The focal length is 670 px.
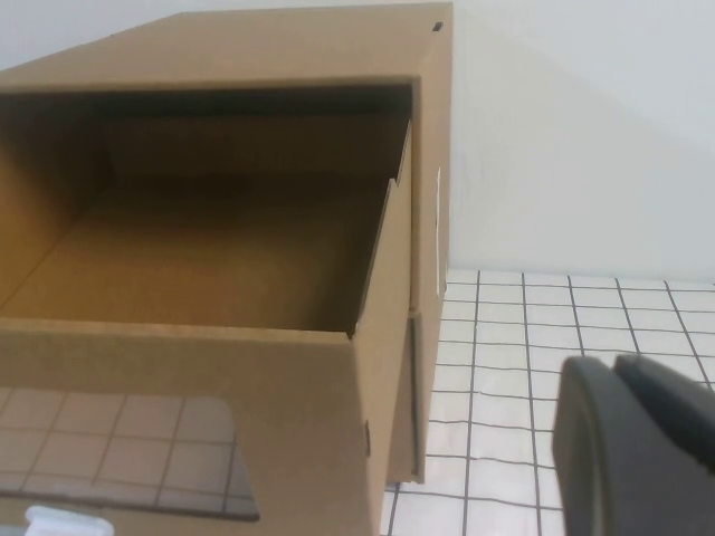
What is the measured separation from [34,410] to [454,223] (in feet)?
1.725

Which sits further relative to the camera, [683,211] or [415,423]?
[683,211]

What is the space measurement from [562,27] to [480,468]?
0.393 metres

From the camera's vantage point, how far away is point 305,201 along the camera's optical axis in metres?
0.525

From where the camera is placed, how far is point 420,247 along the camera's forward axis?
0.383 metres

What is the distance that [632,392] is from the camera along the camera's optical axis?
9.7 centimetres

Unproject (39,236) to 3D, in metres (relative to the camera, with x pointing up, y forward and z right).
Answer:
(0.028, 0.476, -0.216)

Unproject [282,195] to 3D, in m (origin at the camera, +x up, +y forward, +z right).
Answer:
(0.063, 0.534, -0.053)

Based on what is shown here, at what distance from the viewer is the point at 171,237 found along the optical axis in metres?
0.498

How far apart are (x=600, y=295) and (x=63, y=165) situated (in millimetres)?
512

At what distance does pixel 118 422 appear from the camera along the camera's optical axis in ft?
0.890

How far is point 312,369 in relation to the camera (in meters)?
0.233

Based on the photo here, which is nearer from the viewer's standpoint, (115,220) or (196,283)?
(196,283)

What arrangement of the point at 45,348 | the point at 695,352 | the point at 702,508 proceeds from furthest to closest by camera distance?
the point at 695,352, the point at 45,348, the point at 702,508

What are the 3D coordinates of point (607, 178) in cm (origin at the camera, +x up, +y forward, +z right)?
(9.6, 67.0, 25.5)

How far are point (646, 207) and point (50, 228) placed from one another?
54.4 centimetres

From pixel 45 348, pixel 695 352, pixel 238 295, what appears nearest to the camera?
pixel 45 348

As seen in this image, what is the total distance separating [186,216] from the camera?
522 millimetres

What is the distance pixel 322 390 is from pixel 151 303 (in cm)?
23.1

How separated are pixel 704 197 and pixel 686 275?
0.088 meters

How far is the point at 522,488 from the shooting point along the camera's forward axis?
18.40 inches

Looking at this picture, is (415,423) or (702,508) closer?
(702,508)

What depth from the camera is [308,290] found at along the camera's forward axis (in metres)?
0.434
